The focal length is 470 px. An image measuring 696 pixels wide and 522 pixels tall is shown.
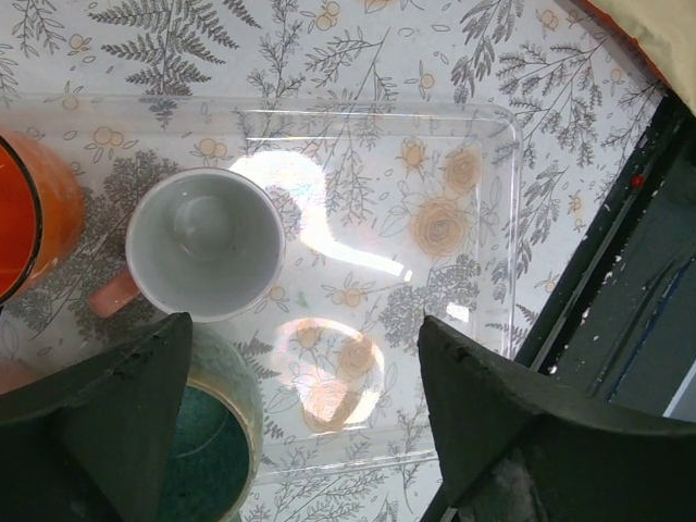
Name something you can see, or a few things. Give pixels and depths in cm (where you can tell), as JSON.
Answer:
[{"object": "white-lined mug", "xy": [204, 245], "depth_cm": 28.2}, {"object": "teal-glazed mug", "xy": [210, 446], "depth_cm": 28.5}, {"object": "clear tray", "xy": [498, 218]}]

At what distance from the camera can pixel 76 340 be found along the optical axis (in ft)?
0.893

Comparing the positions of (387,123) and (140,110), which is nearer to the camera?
(140,110)

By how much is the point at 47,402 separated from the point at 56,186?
0.558ft

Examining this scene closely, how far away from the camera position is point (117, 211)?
0.269 m

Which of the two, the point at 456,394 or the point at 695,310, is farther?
the point at 695,310

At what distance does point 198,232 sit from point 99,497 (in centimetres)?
21.4

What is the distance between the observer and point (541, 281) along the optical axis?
36.3cm

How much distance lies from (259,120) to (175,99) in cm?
5.1

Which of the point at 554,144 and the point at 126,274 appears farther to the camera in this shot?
the point at 554,144

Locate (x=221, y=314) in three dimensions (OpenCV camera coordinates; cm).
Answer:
(-5.8, 2.4, 20.8)

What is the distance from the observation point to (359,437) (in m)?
0.338

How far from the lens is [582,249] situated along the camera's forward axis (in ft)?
1.216

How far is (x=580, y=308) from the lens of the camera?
0.378 metres

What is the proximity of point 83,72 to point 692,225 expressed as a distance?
17.79 inches

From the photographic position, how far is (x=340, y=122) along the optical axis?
11.87 inches

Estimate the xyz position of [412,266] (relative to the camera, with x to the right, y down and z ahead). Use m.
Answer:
(0.044, 0.004, 0.331)

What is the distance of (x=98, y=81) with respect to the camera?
0.842ft
